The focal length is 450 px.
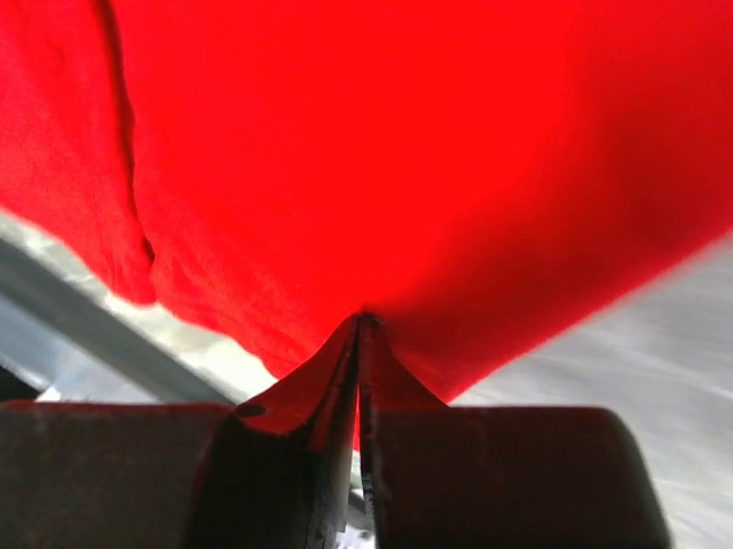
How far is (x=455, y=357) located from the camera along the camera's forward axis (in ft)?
0.453

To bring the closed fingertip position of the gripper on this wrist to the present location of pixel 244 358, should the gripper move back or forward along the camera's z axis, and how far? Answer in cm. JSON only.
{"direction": "forward", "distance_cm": 7.4}

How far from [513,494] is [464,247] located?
8.2cm

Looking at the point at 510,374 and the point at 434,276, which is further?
the point at 510,374

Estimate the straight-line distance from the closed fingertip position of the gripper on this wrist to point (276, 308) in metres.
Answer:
0.034

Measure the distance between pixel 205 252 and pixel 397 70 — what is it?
0.101 metres

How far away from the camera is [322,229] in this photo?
0.125 metres

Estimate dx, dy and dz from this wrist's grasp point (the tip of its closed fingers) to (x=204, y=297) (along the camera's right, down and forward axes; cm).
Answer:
(-6.5, -0.8, 3.5)

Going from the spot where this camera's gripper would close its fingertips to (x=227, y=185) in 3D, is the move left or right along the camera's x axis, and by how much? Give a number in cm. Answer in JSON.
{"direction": "left", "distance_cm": 3.7}

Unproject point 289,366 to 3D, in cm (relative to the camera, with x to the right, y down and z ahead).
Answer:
(-3.8, 4.2, 19.9)

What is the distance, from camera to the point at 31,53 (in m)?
0.123

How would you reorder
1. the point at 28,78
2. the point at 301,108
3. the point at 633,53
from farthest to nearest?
the point at 28,78
the point at 301,108
the point at 633,53

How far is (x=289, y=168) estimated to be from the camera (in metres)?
0.114

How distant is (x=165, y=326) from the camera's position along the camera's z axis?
0.236 meters

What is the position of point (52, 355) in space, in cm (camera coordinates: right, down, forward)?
(-29.9, 7.7, 41.2)

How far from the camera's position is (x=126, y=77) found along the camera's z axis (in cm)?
11.6

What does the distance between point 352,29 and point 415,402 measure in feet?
0.227

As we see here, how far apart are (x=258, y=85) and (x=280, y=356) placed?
0.125m

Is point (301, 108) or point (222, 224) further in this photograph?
point (222, 224)

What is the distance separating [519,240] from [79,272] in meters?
0.224

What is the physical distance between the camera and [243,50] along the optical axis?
9.6 cm

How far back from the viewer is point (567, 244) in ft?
0.316

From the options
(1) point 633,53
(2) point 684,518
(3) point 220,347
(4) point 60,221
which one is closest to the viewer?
(1) point 633,53

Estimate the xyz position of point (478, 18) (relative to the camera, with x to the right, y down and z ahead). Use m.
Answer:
(0.017, -0.041, 0.073)

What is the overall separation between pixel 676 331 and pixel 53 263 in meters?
0.273

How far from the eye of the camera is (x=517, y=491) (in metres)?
0.030

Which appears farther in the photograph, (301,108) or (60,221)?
(60,221)
